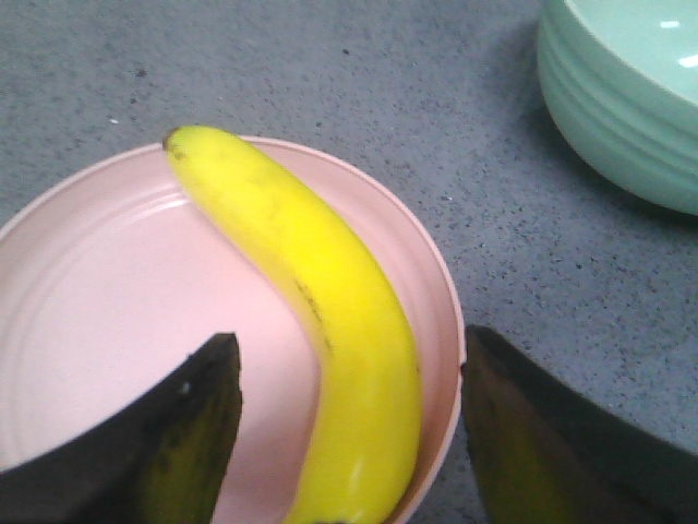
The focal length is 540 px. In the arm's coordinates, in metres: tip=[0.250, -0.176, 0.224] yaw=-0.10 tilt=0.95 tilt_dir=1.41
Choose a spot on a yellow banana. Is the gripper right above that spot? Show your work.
Yellow banana: at (364, 439)
Going straight down, the gripper lands at: (323, 457)
Error right in the image ≈ 0.013 m
Error up in the image ≈ 0.004 m
Image right, in the arm's axes = (cos(yaw), sin(yaw)) = (cos(-0.10), sin(-0.10)) = (0.995, -0.100)
Image up, in the arm's axes = (-sin(yaw), cos(yaw)) = (0.100, 0.995)
Move = error right × image right + error up × image up = 0.013 × (0.995, -0.100) + 0.004 × (0.100, 0.995) = (0.013, 0.003) m
New position = tip + move = (0.250, -0.176) + (0.013, 0.003) = (0.263, -0.173) m
Length of the move = √(0.013² + 0.003²) = 0.013 m
Lined up (within 0.02 m)? 0.013 < 0.02, so yes
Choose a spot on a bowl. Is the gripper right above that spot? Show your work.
Bowl: at (120, 278)
Going straight down, the gripper lands at: (323, 457)
Error right in the image ≈ -0.087 m
Error up in the image ≈ 0.079 m
Image right, in the arm's axes = (cos(yaw), sin(yaw)) = (cos(-0.10), sin(-0.10)) = (0.995, -0.100)
Image up, in the arm's axes = (-sin(yaw), cos(yaw)) = (0.100, 0.995)
Move = error right × image right + error up × image up = -0.087 × (0.995, -0.100) + 0.079 × (0.100, 0.995) = (-0.079, 0.087) m
New position = tip + move = (0.250, -0.176) + (-0.079, 0.087) = (0.171, -0.089) m
Length of the move = √((-0.079)² + 0.087²) = 0.118 m
Lined up (within 0.02 m)? 0.118 ≥ 0.02, so no
